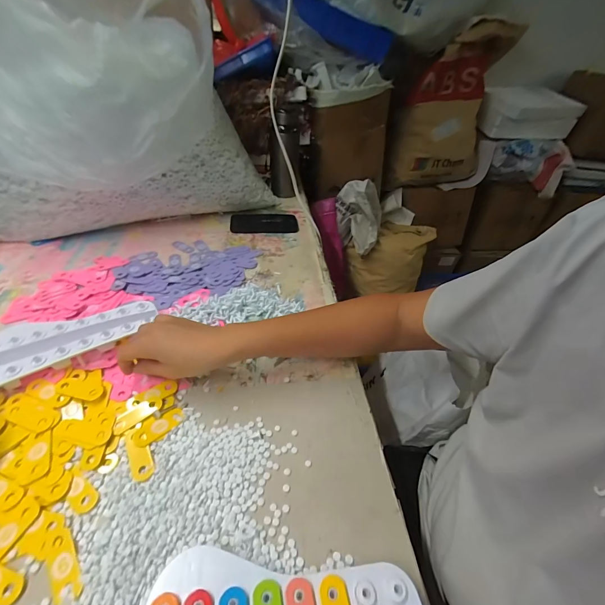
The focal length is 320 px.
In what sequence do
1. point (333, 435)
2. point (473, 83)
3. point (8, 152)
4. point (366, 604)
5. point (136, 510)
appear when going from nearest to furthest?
point (366, 604) → point (136, 510) → point (333, 435) → point (8, 152) → point (473, 83)

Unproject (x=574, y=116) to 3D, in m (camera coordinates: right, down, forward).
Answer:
(1.148, -0.789, 1.341)

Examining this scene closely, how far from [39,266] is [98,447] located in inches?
17.16

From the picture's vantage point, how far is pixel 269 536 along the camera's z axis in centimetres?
32.9

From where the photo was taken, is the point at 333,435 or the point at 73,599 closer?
the point at 73,599

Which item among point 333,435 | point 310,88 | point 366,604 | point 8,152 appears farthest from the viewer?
point 310,88

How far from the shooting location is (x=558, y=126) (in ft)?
4.421

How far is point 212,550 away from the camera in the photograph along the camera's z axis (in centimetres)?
29.5

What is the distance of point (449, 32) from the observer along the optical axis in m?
1.109

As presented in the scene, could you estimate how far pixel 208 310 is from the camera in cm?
53.3

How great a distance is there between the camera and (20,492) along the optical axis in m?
0.335

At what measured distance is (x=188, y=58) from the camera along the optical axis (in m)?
0.539

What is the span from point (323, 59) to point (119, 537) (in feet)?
4.125

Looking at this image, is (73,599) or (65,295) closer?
(73,599)

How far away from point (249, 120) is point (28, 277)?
73.4 cm

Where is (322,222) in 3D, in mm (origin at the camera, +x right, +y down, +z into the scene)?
(70, -287, 1126)

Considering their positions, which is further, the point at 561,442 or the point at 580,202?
the point at 580,202

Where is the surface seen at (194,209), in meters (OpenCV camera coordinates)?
(-0.255, -0.219, 0.741)

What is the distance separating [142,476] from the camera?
354 millimetres

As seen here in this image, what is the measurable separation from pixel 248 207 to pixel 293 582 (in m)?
0.742

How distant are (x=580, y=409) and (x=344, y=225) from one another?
3.338 ft

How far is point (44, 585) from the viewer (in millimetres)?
293

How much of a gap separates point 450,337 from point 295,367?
223 millimetres
